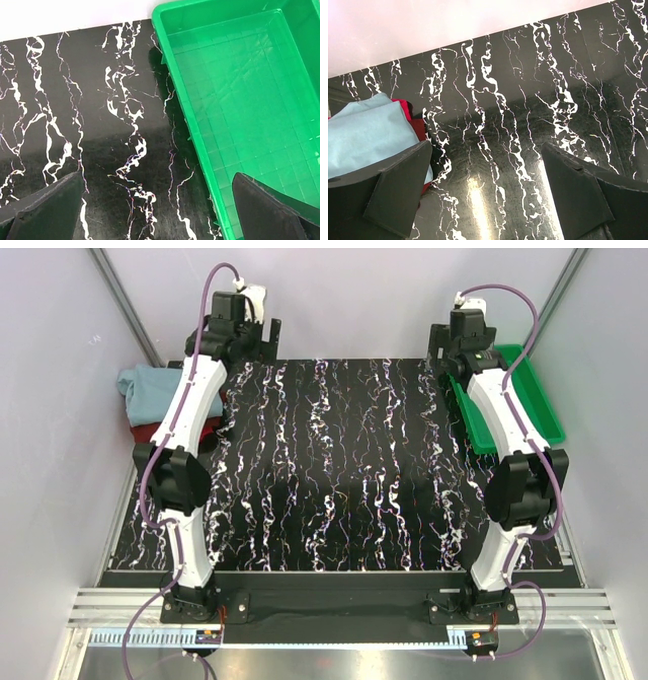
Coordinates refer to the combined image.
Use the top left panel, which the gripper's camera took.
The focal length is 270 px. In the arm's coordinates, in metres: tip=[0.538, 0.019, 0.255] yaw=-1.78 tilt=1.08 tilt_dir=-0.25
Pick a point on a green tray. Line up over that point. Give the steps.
Green tray: at (258, 116)
Spot straight below the gripper: (145, 193)
Error right in the picture ~ 0.176 m
Error up in the picture ~ 0.118 m
Picture right, in the arm's axes = (cos(yaw), sin(yaw)) = (cos(-1.78), sin(-1.78)) = (-0.208, -0.978)
Picture up, in the arm's axes = (-sin(yaw), cos(yaw)) = (0.978, -0.208)
Move = error right * picture right + error up * picture up = 0.176 * (-0.208, -0.978) + 0.118 * (0.978, -0.208) = (0.079, -0.197) m
New position = tip + move = (0.538, 0.019) + (0.079, -0.197) = (0.617, -0.178) m
Length of the move = sqrt(0.079**2 + (-0.197)**2) = 0.212 m
Lined up before moving (within 0.02 m)? 0.212 >= 0.02, so no
